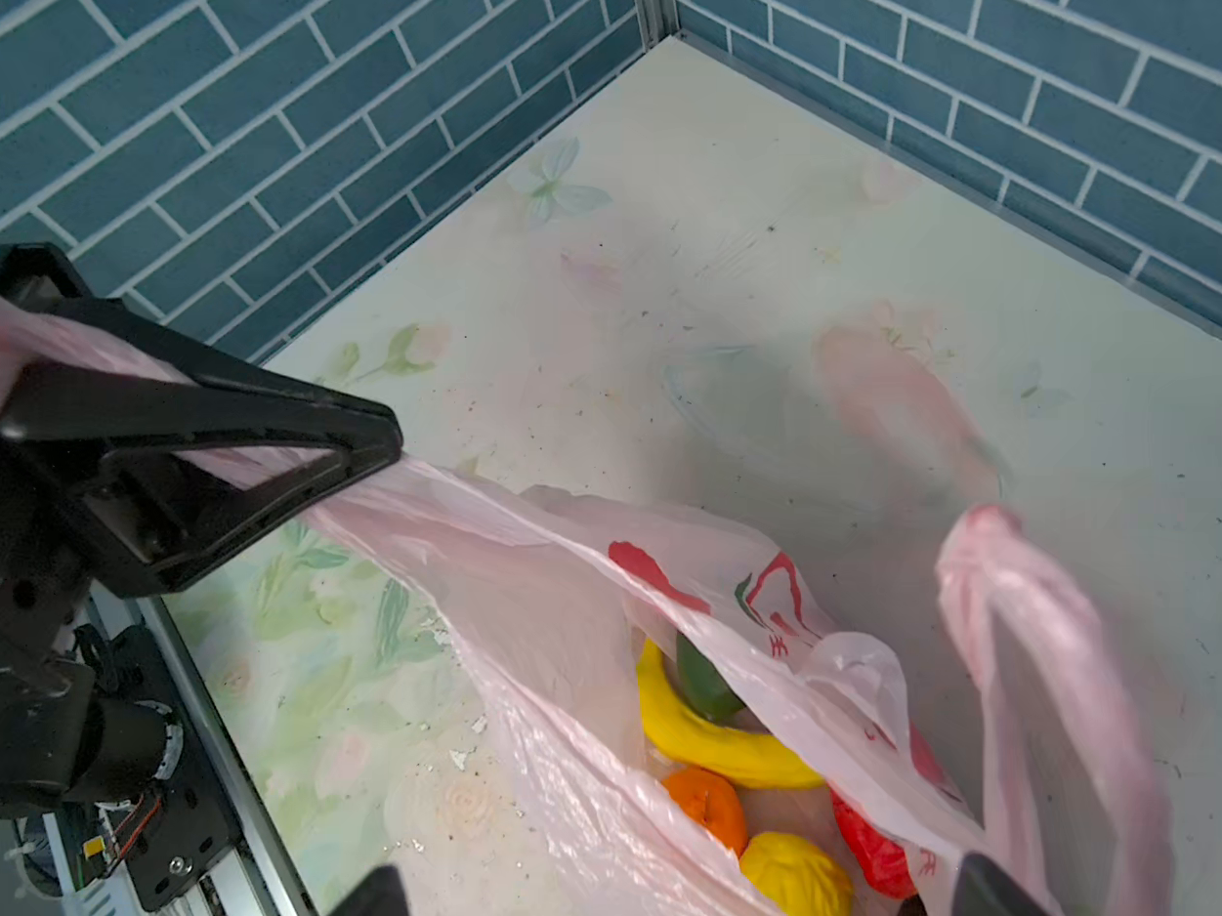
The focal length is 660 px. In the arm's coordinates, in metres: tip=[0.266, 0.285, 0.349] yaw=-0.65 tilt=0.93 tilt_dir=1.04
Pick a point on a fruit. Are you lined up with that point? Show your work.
Fruit: at (795, 881)
Spot straight below the gripper: (742, 865)
Offset right in the image ≈ 0.028 m
Offset up in the image ≈ -0.006 m
Image right, in the arm's axes = (cos(yaw), sin(yaw)) = (cos(-0.65), sin(-0.65)) = (0.796, -0.605)
Image up, in the arm's axes = (-sin(yaw), cos(yaw)) = (0.605, 0.796)
Move = offset right * image right + offset up * image up = 0.028 * (0.796, -0.605) + (-0.006) * (0.605, 0.796) = (0.019, -0.022) m
Target = tip + move = (0.266, 0.285) + (0.019, -0.022) = (0.285, 0.263) m
Length of the move = sqrt(0.019^2 + (-0.022)^2) = 0.029 m
Lined up (within 0.02 m)? 0.029 >= 0.02, so no
